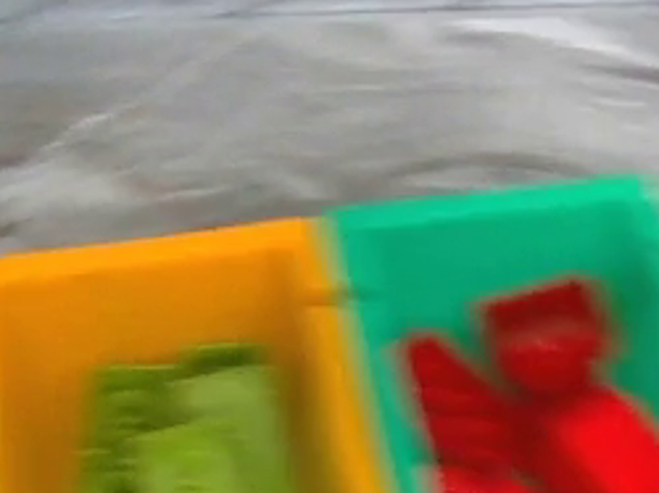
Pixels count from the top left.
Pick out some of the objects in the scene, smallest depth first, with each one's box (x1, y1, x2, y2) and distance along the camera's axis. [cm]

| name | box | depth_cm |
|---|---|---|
| red toy brick | [403, 335, 517, 469] | 37.8 |
| lime green toy brick | [177, 343, 266, 377] | 37.9 |
| red toy brick | [482, 279, 612, 395] | 39.3 |

